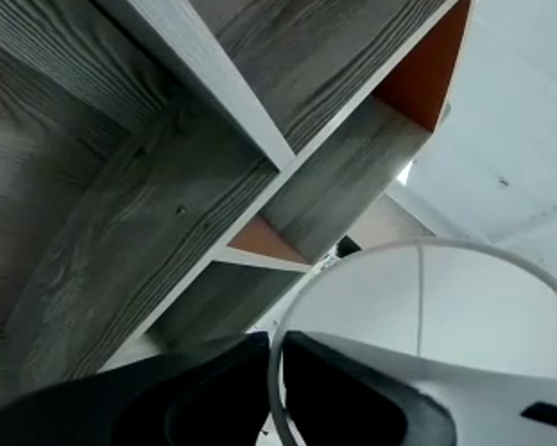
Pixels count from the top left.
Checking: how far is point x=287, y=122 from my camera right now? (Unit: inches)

5.8 inches or so.

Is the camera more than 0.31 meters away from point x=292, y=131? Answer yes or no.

No

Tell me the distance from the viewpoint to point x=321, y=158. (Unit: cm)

It's about 41.4 centimeters away.

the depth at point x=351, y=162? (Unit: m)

I'd say 0.397 meters.

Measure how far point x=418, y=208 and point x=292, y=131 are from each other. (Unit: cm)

Just about 591.1 centimeters.

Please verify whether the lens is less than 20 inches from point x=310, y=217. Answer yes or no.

Yes

